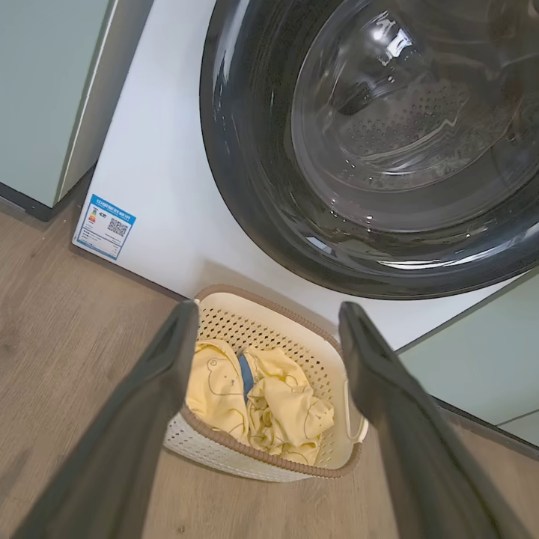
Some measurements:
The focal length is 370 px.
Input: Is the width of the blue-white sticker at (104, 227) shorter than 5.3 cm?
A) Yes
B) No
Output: B
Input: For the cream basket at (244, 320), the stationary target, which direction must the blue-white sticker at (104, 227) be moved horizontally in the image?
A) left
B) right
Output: B
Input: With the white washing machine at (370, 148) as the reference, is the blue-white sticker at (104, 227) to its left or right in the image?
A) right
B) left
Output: B
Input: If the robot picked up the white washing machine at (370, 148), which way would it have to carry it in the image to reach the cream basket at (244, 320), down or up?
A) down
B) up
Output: A
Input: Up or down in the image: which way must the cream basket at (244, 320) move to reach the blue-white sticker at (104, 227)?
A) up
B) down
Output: A
